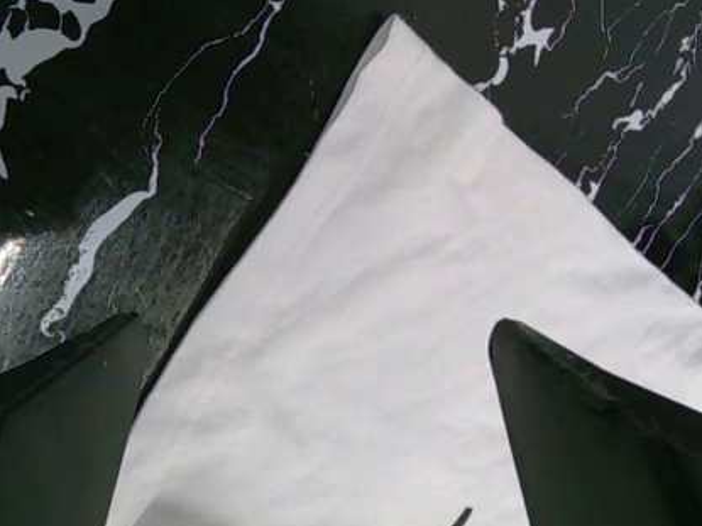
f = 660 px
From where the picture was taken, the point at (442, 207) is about 24.4 cm away.
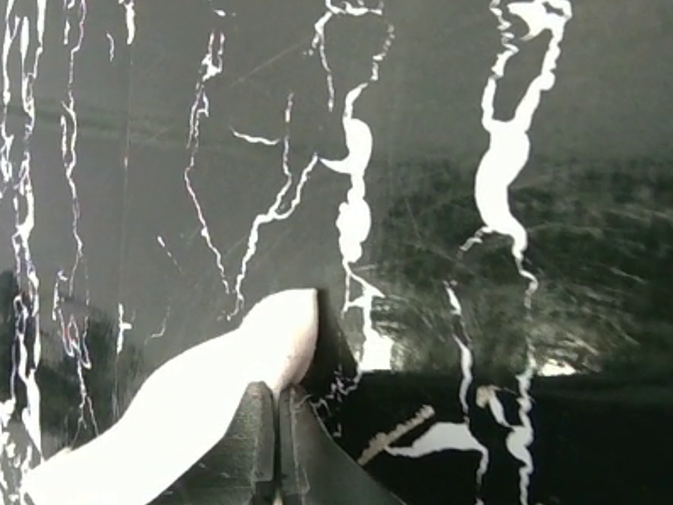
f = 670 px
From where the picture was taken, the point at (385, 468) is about 13.3 cm away.
